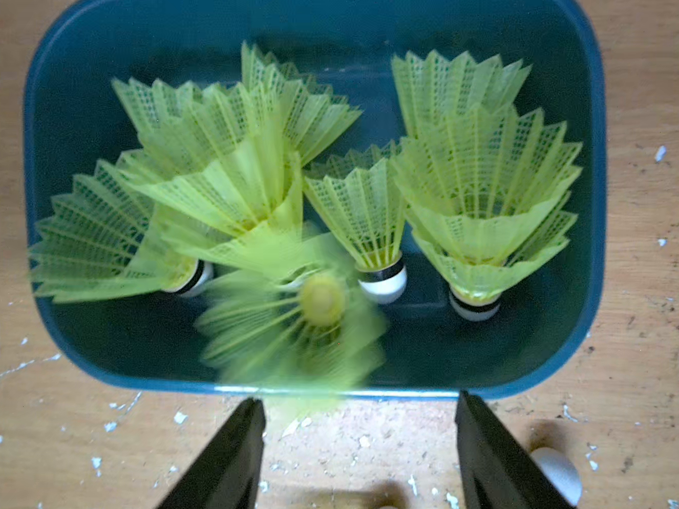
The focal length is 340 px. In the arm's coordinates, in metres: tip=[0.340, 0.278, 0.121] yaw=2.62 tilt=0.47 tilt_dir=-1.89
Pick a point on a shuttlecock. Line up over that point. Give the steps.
Shuttlecock: pixel (442, 87)
Spot straight below the gripper: (369, 313)
Gap right in the image ≈ 0.033 m
Gap up in the image ≈ 0.105 m
Image right, in the arm's axes = (cos(yaw), sin(yaw)) = (cos(2.62), sin(2.62)) = (-0.867, 0.498)
Image up, in the arm's axes = (-sin(yaw), cos(yaw)) = (-0.498, -0.867)
Move = gap right × image right + gap up × image up = 0.033 × (-0.867, 0.498) + 0.105 × (-0.498, -0.867) = (-0.081, -0.075) m
New position = tip + move = (0.340, 0.278) + (-0.081, -0.075) = (0.259, 0.203) m
Distance to move = √((-0.081)² + (-0.075)²) = 0.110 m
Lined up to begin with (within 0.02 m)? 0.110 ≥ 0.02, so no
